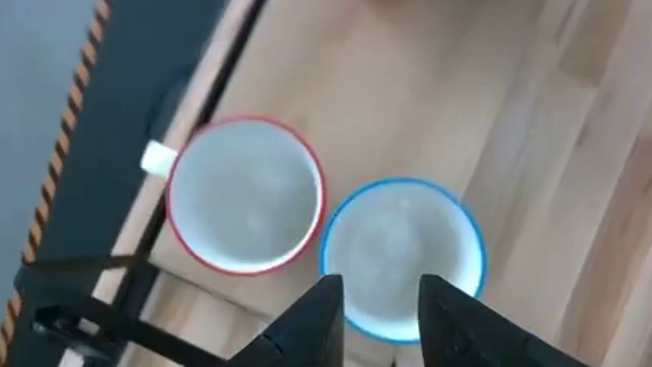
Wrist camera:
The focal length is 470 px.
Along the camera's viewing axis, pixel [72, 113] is 50 in out.
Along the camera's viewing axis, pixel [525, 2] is 14 in out.
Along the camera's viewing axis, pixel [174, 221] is 10 in out.
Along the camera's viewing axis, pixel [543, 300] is 15 in out.
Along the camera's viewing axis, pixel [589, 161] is 15 in out.
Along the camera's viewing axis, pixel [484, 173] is 15 in out.
